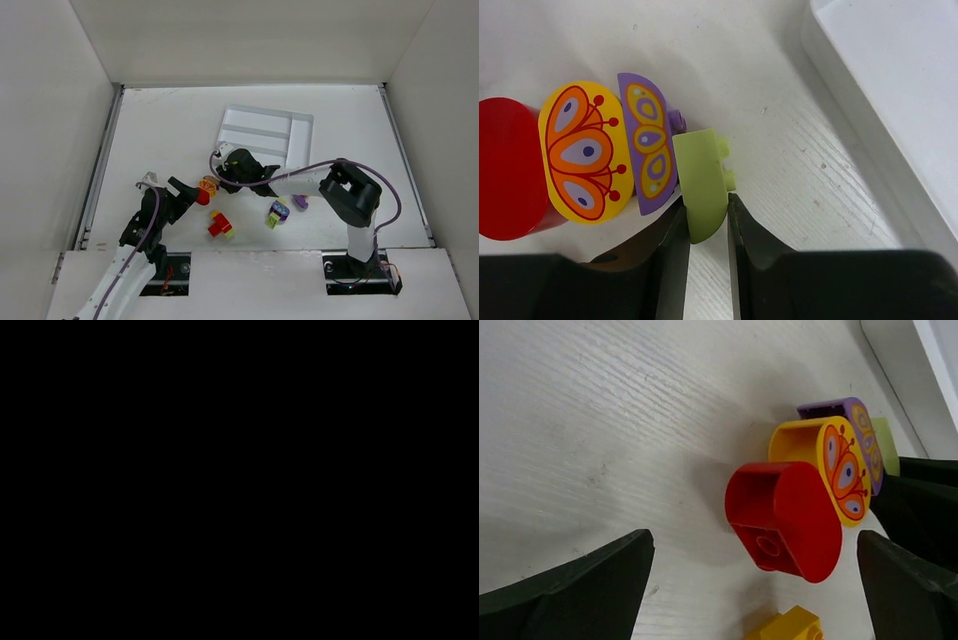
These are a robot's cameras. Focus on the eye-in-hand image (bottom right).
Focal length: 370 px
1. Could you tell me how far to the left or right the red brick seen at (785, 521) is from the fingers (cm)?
right by 1.1cm
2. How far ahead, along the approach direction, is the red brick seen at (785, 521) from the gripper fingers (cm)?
about 0.9cm
